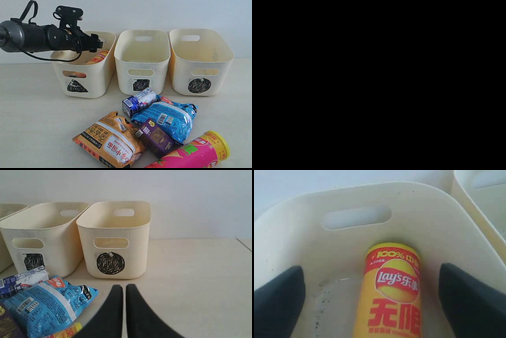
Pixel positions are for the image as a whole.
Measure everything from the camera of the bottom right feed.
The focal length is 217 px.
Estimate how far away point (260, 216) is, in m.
0.212
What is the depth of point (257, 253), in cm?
19.0
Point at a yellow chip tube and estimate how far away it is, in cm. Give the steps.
Pixel: (393, 306)
Edge pixels: (360, 294), (420, 294)
Size in pixels = 420 - 360 = 60 px
Real size ~ 5.7 cm
Distance = focal length * real size / size in pixels = 217 * 5.7 / 60 = 20.6 cm
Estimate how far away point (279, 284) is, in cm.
9.2
